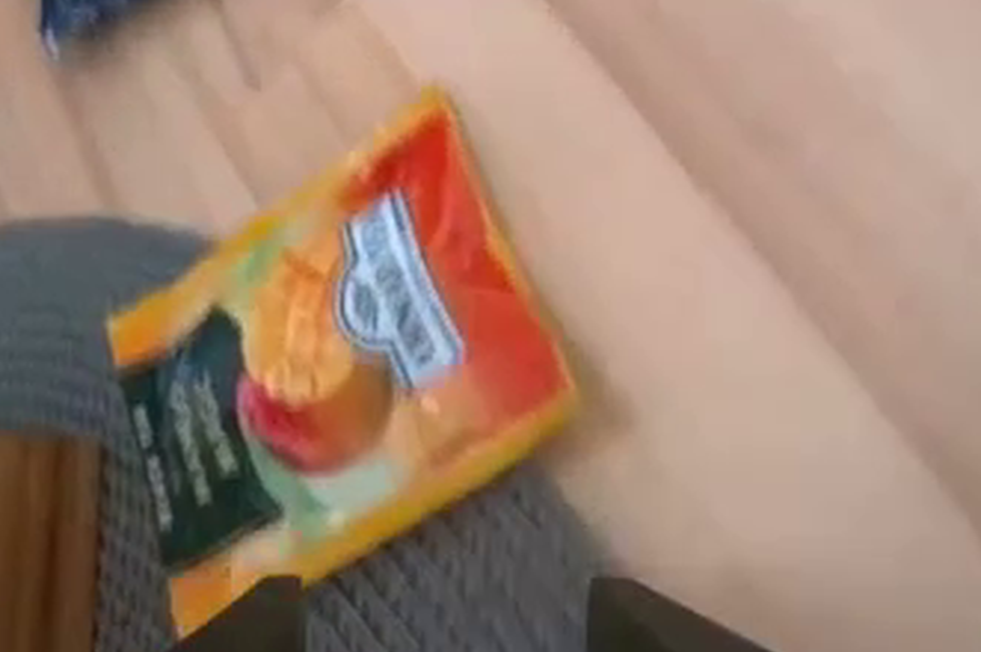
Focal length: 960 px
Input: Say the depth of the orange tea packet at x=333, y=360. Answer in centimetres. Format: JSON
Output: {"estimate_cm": 15.1}
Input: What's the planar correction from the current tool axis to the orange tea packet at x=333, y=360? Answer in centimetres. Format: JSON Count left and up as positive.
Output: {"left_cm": 1.6, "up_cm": 1.6}
